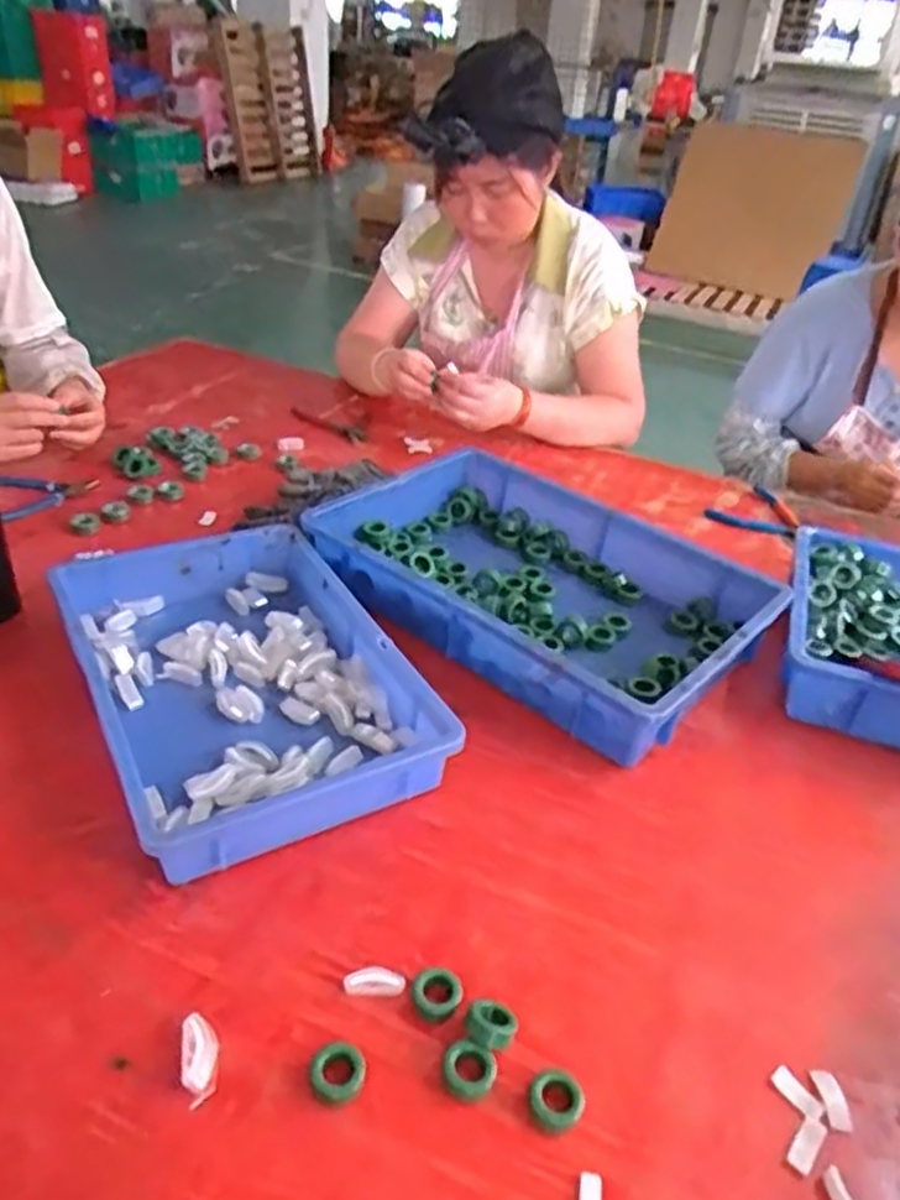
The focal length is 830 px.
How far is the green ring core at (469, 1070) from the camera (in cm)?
48.4
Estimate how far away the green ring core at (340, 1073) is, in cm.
47.8
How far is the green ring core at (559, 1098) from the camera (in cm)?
47.7
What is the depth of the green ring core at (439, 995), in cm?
52.3
